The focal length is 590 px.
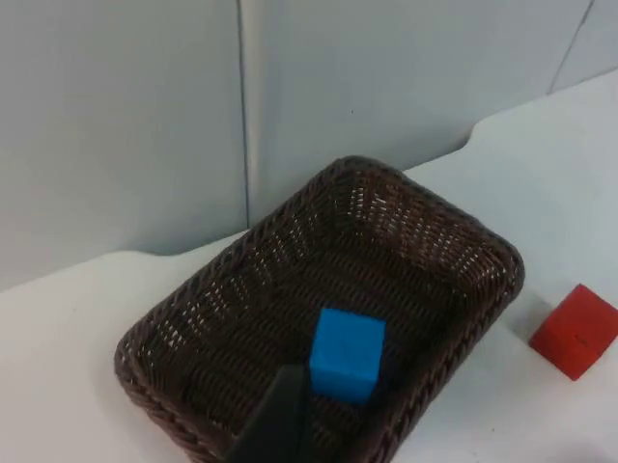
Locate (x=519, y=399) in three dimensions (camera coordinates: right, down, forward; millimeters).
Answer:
(167, 127, 484)

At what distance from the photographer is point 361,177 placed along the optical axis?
533 mm

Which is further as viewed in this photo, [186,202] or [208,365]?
[186,202]

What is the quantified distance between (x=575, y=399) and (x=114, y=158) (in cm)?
41.6

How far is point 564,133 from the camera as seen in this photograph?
68.1cm

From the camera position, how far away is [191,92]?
44.8cm

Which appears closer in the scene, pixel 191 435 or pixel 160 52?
pixel 191 435

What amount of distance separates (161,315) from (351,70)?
0.263 metres

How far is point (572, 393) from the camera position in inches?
19.35

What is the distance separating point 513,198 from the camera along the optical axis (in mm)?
616

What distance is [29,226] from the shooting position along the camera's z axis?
468 millimetres

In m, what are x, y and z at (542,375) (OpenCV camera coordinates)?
(0.192, 0.111, 0.499)

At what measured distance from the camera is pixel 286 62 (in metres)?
0.473

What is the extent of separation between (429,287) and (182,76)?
10.71 inches

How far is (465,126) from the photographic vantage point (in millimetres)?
682

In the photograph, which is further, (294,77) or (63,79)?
(294,77)

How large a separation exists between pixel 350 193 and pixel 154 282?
192mm

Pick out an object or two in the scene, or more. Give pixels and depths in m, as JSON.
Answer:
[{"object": "blue cube", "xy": [347, 353], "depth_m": 0.421}]
